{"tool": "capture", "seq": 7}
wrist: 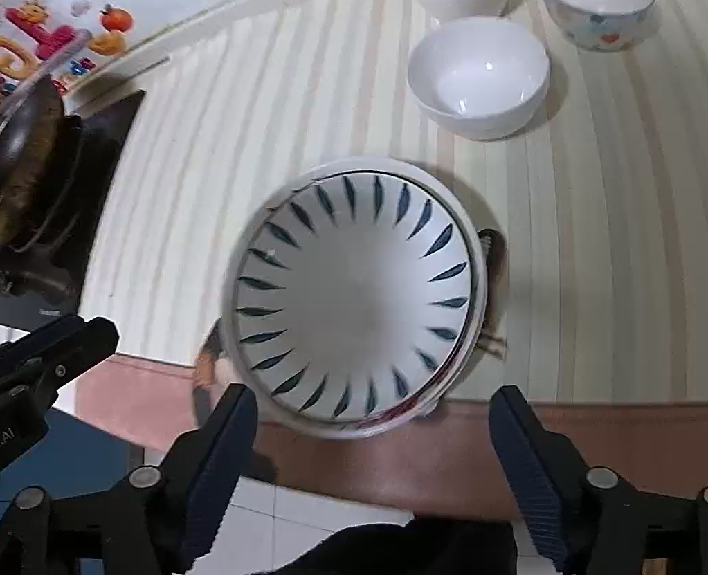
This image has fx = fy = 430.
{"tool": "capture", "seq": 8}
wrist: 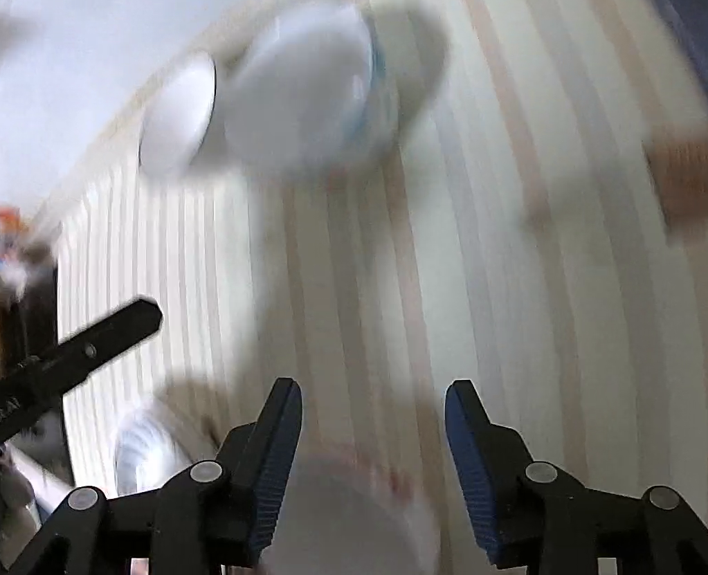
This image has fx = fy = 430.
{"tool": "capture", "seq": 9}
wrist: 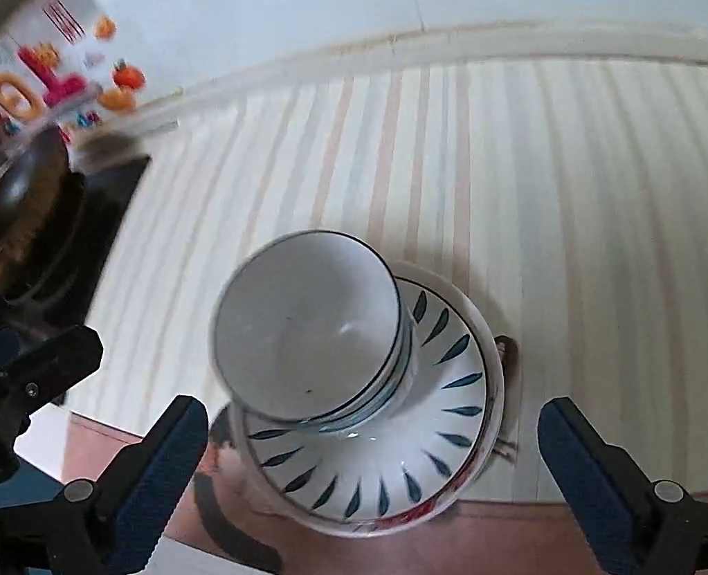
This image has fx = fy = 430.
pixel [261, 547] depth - 11.9 inches
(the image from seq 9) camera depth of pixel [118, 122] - 24.7 inches
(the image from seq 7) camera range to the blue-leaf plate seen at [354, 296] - 12.6 inches
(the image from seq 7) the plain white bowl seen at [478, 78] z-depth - 13.5 inches
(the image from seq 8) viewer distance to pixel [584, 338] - 7.4 inches
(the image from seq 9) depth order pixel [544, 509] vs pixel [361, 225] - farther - Pixel [361, 225]
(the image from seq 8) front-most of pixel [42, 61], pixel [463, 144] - Pixel [463, 144]
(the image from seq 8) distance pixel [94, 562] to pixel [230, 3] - 14.8 inches
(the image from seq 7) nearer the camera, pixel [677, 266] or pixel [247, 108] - Pixel [677, 266]
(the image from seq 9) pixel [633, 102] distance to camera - 14.4 inches
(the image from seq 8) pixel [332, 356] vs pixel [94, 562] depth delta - 8.7 inches
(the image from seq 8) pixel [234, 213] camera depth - 13.3 inches
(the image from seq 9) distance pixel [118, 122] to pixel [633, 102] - 30.2 inches
